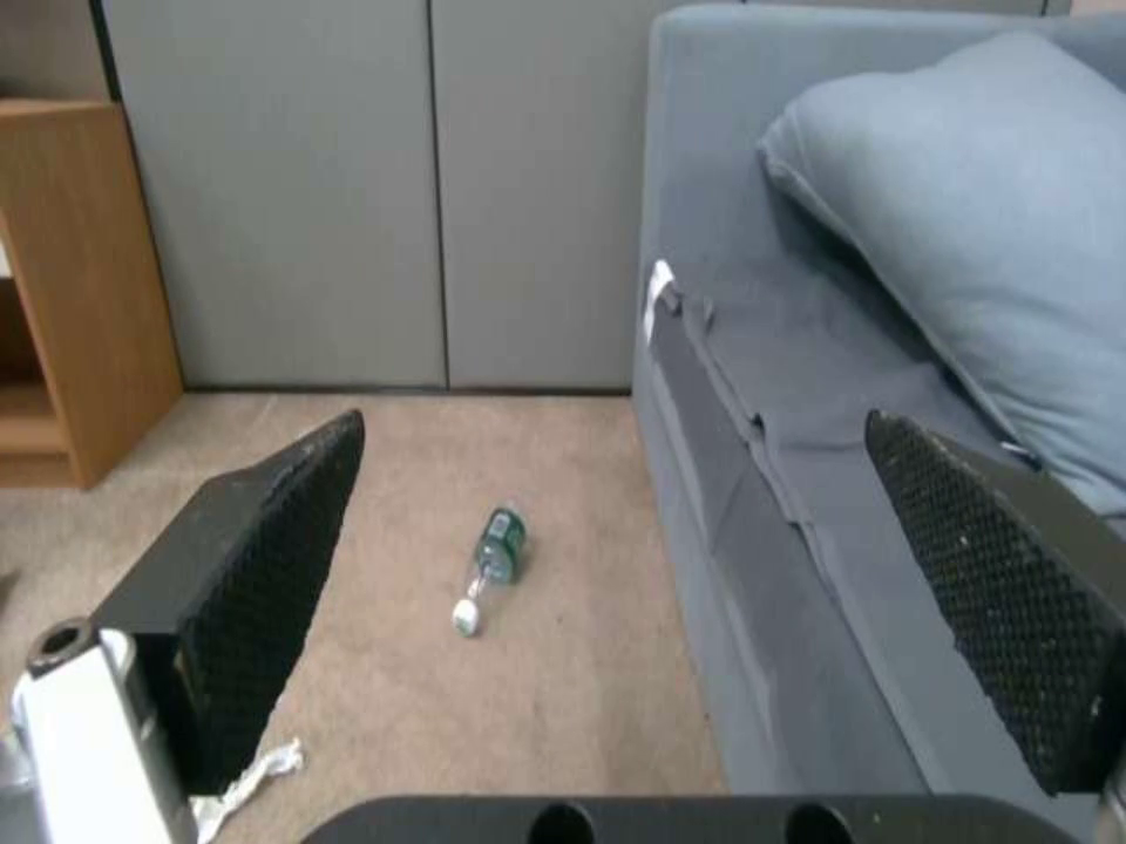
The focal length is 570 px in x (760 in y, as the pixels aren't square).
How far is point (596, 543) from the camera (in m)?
0.869
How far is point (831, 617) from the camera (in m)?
0.342
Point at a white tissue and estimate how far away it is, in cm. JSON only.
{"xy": [283, 760], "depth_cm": 58.0}
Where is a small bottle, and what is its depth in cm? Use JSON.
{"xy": [494, 564], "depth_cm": 77.5}
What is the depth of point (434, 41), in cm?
101.6
